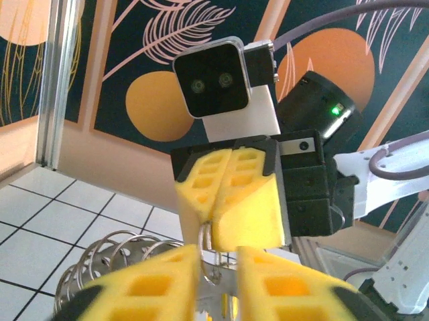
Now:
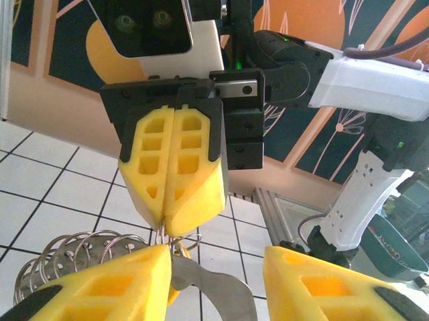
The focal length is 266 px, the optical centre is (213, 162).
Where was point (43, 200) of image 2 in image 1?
[76, 245]
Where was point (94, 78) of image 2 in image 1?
[132, 129]
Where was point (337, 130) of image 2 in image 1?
hidden
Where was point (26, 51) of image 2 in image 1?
[77, 110]
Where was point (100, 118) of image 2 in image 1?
[137, 166]
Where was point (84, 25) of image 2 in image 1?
[124, 84]
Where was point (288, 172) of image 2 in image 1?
hidden
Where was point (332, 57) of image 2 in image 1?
moved
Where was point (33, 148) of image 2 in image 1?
[74, 195]
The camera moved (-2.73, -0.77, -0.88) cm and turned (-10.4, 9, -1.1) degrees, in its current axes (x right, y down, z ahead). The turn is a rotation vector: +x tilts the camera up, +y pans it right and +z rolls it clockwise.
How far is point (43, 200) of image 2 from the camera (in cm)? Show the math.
Same point in image 1: (76, 245)
Lens distortion: small
Corrected for the turn = (76, 245) rotated by (10.4, -9, 1.1) degrees = (24, 197)
Parallax in x = 24 - 43 = -19 px
Pixels from centre = 24 - 213 = -189 px
Depth = (focal length * move right - pixels from centre * move ahead) / parallax = (266 * (-2.73) - (-189) * (-0.88)) / (-19) = (-726.18 - 166.32) / (-19) = -892.5 / (-19) = 47.0 cm
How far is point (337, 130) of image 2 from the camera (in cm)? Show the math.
Same point in image 1: hidden, so can't triangulate
Depth: about 75.9 cm
